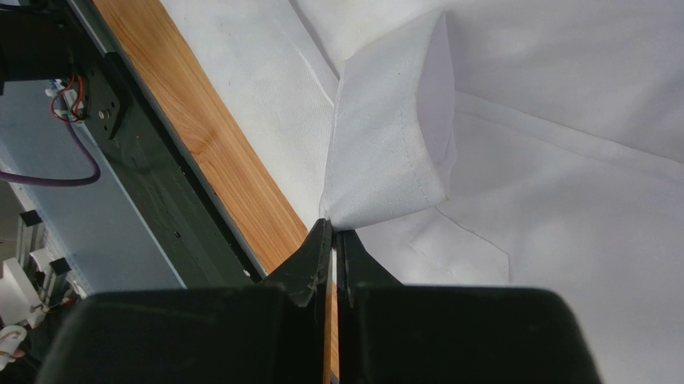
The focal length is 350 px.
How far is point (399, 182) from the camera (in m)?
0.118
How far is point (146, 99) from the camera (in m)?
0.337
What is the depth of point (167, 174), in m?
0.343
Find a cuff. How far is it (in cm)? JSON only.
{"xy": [385, 152], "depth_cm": 12.2}
